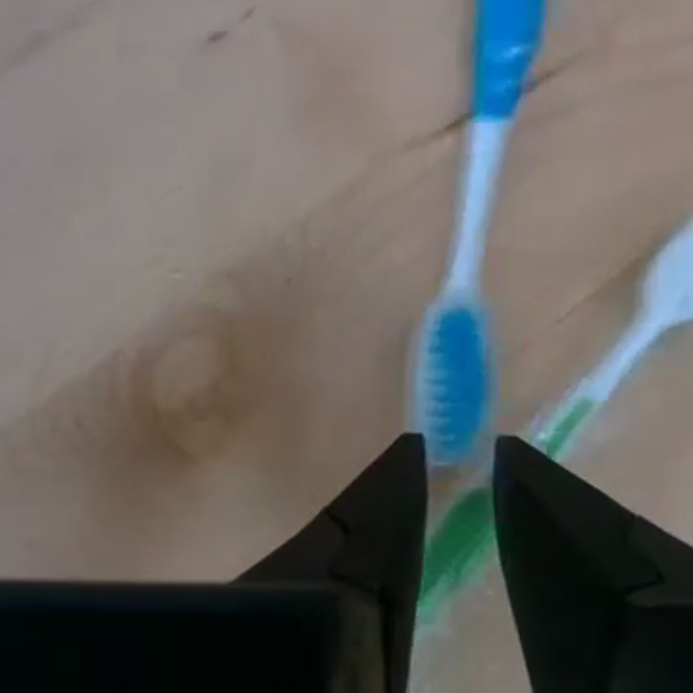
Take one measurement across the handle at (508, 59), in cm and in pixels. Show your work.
Actual span ~ 1.2 cm
Edges: (474, 59), (532, 59)
Apparent span = 532 - 474 = 58 px
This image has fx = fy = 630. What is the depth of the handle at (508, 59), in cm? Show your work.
Depth = focal length * actual span / apparent span = 630 * 1.2 / 58 = 13.0 cm
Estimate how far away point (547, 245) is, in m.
0.127
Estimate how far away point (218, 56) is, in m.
0.111
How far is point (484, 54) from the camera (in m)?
0.119
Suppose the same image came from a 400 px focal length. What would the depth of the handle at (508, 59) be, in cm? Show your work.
Depth = focal length * actual span / apparent span = 400 * 1.2 / 58 = 8.3 cm
